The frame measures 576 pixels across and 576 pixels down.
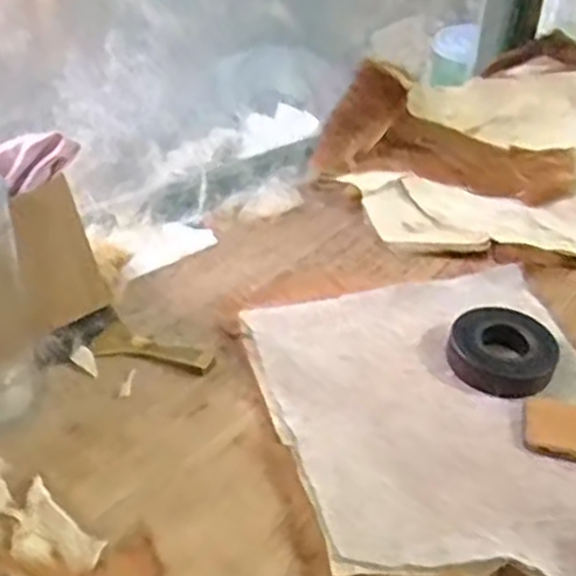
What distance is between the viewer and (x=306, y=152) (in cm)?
89.5

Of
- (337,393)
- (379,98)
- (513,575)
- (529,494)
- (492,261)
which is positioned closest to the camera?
(513,575)

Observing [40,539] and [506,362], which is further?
[506,362]

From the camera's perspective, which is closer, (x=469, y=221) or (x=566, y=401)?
(x=566, y=401)

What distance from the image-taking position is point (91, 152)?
28.69 inches

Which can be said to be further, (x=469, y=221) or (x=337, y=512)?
(x=469, y=221)

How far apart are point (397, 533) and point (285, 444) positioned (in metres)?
0.104

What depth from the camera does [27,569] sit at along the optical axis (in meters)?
0.445

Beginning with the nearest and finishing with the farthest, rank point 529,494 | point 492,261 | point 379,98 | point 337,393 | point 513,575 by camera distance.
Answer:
point 513,575 → point 529,494 → point 337,393 → point 492,261 → point 379,98

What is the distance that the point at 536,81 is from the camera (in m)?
0.948

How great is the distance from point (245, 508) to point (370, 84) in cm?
50.8

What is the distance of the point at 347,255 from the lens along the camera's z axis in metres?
0.774

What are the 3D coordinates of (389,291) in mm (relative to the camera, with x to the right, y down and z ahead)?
(90, 3, 695)

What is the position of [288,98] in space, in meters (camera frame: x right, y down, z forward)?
(0.005, -0.589, 2.543)

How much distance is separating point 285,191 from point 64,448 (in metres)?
0.374

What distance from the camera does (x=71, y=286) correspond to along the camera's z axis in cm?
64.7

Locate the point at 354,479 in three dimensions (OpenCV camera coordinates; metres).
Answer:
(0.045, 0.130, 0.527)

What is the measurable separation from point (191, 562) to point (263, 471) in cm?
8.4

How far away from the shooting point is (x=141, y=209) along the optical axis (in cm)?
77.9

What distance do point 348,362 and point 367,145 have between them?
1.051 ft

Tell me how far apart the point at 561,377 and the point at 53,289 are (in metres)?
0.408

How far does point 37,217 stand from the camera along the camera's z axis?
0.610m

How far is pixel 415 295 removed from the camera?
2.320 ft
